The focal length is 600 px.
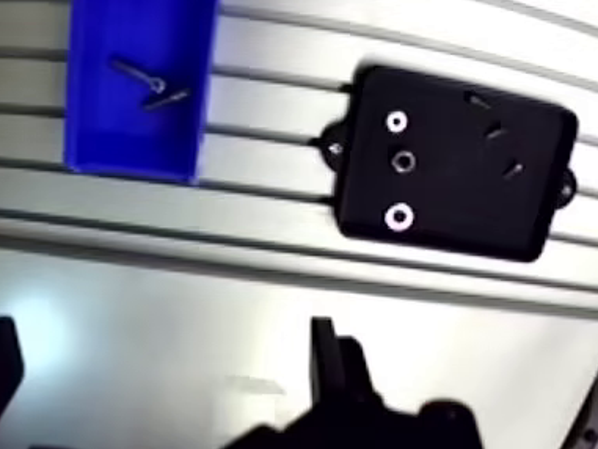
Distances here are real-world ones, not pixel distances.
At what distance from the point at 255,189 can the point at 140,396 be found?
0.803 ft

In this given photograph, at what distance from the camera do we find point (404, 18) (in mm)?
467

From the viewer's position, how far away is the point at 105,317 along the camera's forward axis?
54.4cm

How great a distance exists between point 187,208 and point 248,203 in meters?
0.054

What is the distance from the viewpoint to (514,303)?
0.573m

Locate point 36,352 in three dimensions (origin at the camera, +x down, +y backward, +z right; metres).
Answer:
(0.126, -0.553, -0.262)

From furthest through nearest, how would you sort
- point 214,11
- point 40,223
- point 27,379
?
point 27,379, point 40,223, point 214,11

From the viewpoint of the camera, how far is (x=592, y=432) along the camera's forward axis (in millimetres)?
612

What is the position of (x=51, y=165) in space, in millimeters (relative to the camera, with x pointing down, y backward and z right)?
(-55, -504, -220)

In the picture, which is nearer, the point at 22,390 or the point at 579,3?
the point at 579,3

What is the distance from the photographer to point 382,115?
0.494 m

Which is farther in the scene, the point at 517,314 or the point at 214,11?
the point at 517,314

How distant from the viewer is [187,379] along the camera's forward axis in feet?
1.879

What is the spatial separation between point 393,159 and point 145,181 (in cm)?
21.3

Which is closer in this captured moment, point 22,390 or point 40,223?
point 40,223

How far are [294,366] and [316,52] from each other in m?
0.293

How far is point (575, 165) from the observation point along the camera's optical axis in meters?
0.521

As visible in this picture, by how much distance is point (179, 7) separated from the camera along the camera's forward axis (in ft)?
1.487

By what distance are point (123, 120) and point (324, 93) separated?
168 mm

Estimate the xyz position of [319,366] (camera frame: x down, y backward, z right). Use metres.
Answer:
(0.033, -0.139, 0.005)

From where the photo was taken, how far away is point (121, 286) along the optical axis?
1.748 ft

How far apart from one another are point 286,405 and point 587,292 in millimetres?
336

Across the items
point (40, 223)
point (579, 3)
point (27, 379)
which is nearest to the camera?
point (579, 3)
